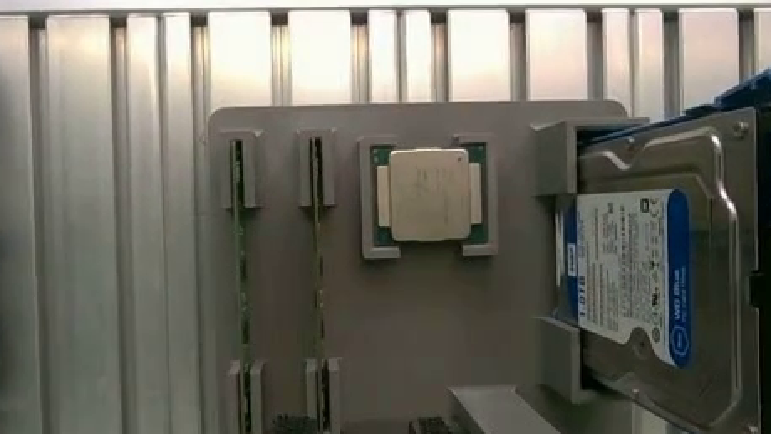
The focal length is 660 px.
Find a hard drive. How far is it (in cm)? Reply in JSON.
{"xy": [696, 238], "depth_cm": 20.5}
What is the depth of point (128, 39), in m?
0.326
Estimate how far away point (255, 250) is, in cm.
32.2
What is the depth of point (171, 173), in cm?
32.8
